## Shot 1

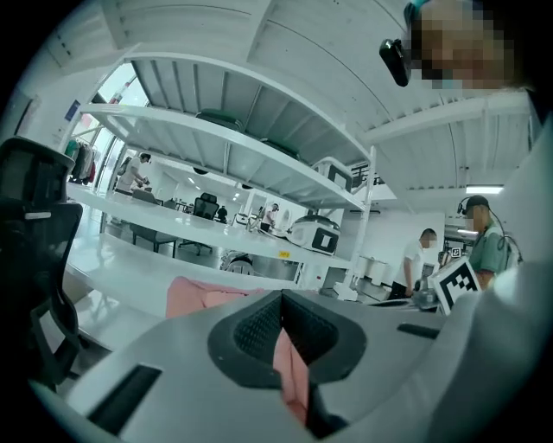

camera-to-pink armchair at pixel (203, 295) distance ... 0.38m
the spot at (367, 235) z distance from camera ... 3.81m
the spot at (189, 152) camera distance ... 0.72m
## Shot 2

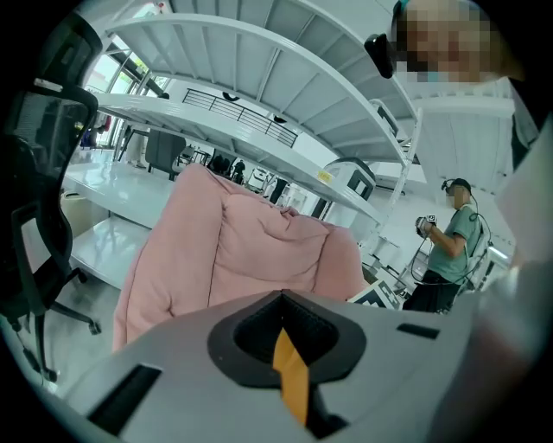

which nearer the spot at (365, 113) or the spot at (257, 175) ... the spot at (365, 113)
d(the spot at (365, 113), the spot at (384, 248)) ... 4.19m
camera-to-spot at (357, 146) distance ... 0.80m
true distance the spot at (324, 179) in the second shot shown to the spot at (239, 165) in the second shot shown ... 5.40m
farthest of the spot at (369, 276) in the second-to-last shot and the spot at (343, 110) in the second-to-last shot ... the spot at (369, 276) in the second-to-last shot
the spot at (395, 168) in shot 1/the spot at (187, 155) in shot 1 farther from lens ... the spot at (395, 168) in shot 1
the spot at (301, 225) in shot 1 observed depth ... 0.90m
